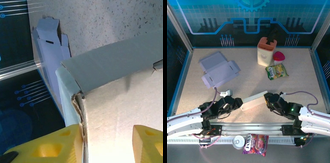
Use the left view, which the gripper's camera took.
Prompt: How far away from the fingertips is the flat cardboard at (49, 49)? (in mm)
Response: 431 millimetres away.

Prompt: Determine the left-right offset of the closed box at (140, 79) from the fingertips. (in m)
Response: I'd say 0.017 metres to the right.

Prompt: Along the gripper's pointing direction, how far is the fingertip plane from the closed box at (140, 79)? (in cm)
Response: About 1.3 centimetres, forward only.

